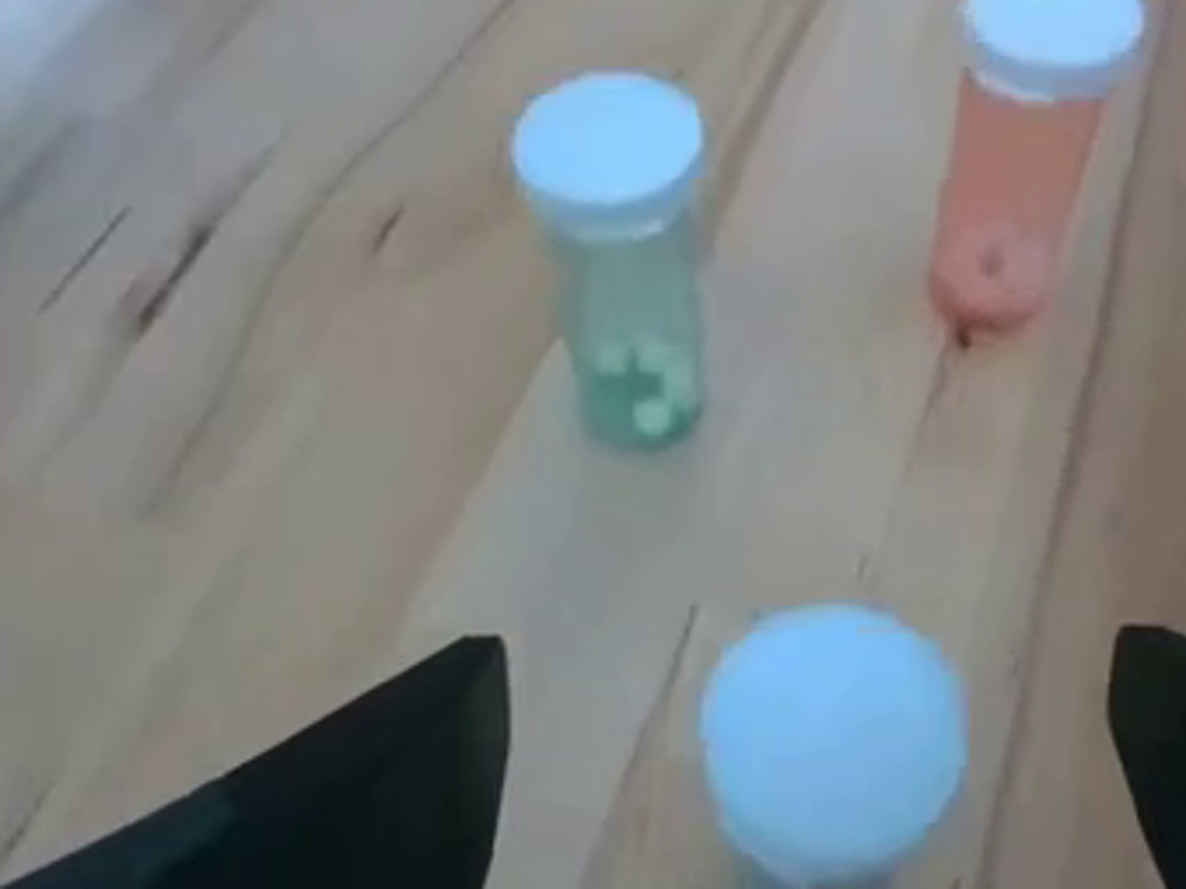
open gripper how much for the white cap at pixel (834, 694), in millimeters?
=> 25 millimeters
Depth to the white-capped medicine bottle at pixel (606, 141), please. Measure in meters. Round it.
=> 0.15 meters
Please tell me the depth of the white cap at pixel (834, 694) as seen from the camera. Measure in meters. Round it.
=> 0.11 meters
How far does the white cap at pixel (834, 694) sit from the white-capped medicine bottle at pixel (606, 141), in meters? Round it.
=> 0.08 meters
